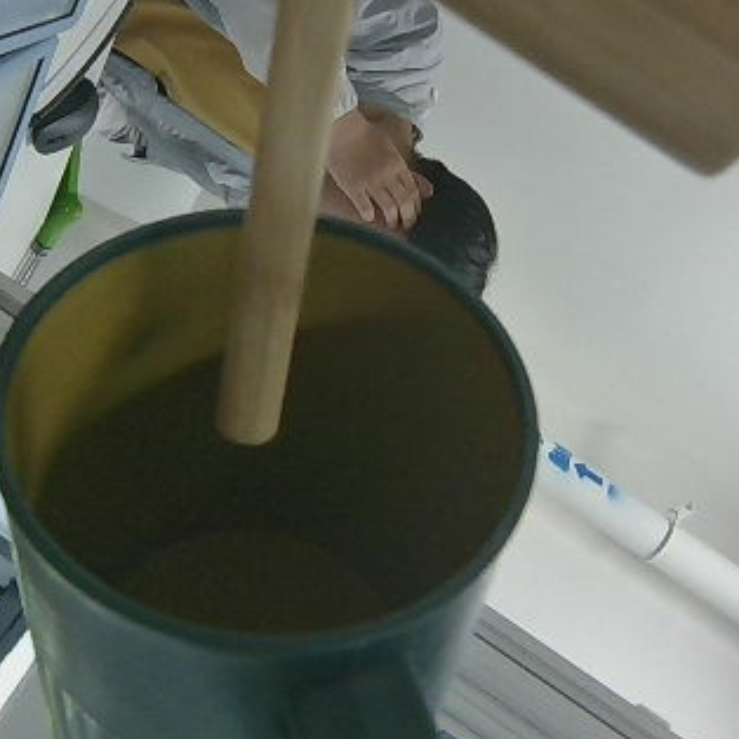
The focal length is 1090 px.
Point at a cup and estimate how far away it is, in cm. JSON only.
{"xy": [253, 613], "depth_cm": 21.3}
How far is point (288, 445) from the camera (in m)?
0.215
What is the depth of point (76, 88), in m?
1.265
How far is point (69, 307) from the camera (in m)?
0.173
